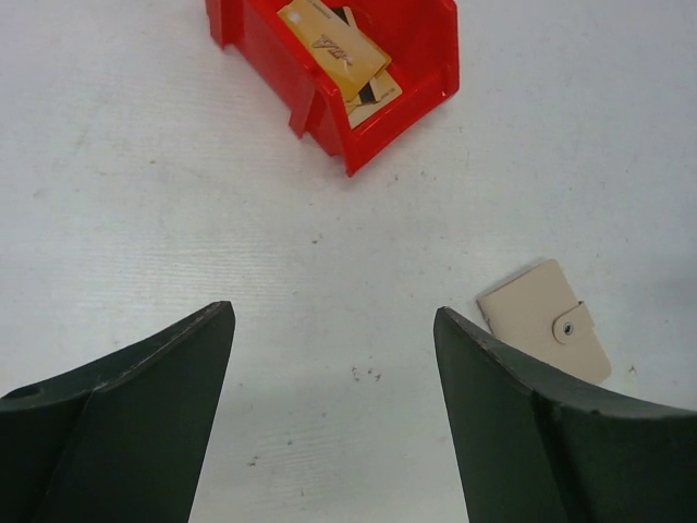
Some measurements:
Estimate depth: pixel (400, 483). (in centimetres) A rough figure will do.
30cm
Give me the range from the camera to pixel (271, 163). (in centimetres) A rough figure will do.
32cm
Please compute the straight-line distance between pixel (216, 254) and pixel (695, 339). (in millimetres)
425mm
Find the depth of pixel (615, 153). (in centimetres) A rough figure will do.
40cm
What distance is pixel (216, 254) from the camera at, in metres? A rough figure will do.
0.30m
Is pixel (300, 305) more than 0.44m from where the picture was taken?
no
